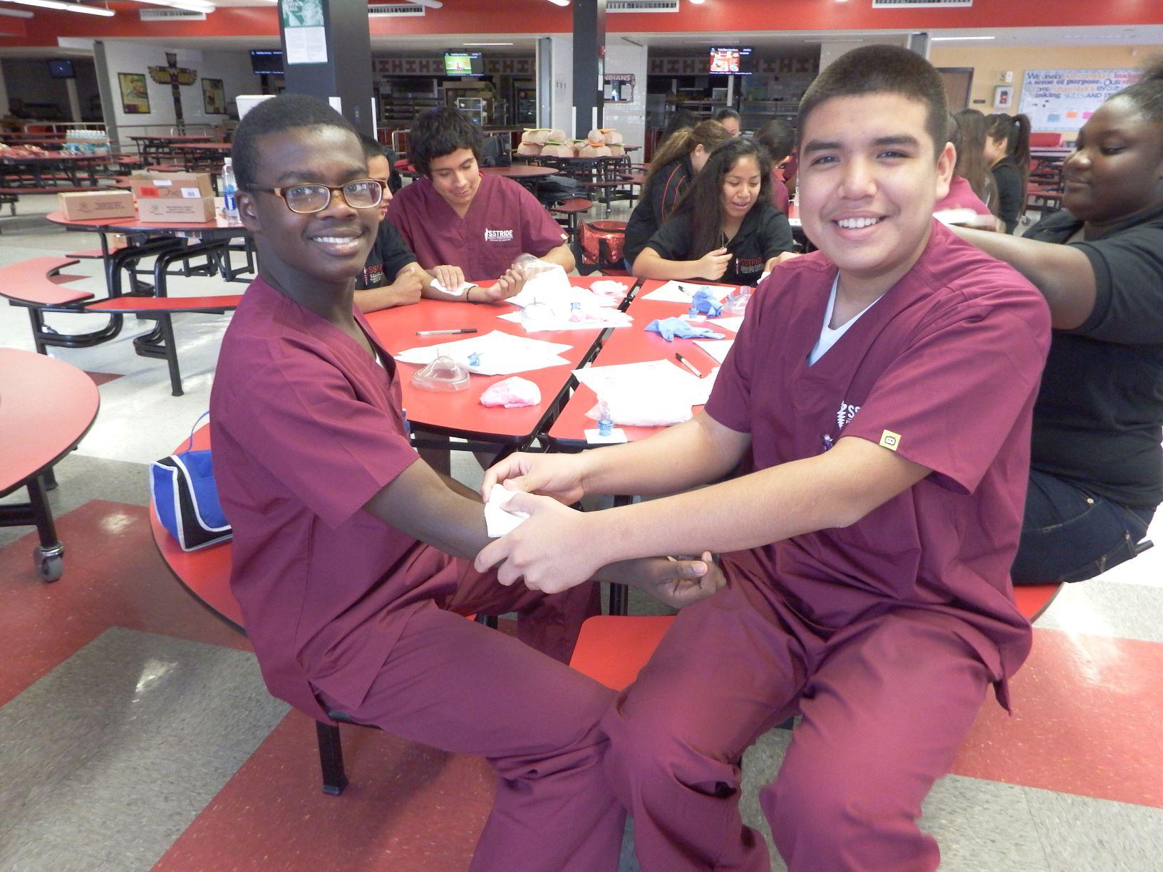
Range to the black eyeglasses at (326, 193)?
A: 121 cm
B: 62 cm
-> A
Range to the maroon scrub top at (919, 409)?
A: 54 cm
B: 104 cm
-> B
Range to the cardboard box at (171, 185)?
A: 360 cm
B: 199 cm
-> A
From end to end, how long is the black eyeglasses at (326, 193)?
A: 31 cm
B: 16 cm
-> B
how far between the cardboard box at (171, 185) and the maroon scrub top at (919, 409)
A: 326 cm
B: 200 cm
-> A
